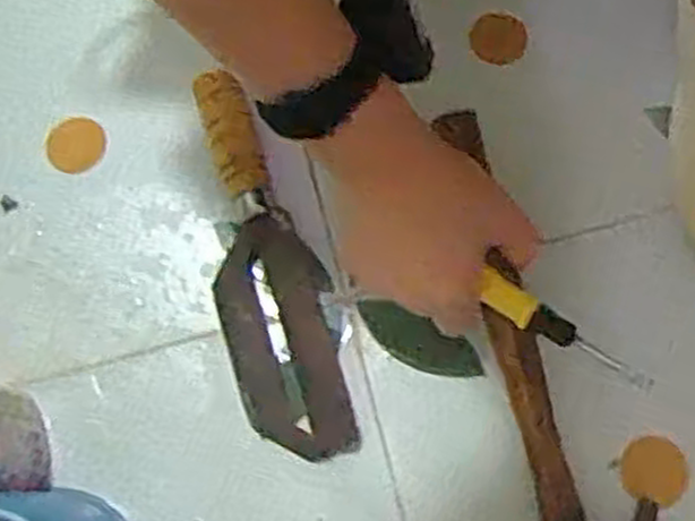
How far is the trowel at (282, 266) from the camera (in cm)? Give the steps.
Endpoints: (216, 69), (315, 464)
Real size ≈ 25.7 cm
Apparent size = √((315 - 216)² + (464 - 69)²) = 407 px
Focal length ≈ 880 px
Depth = focal length × real size / apparent size = 880 × 25.7 / 407 = 55.6 cm
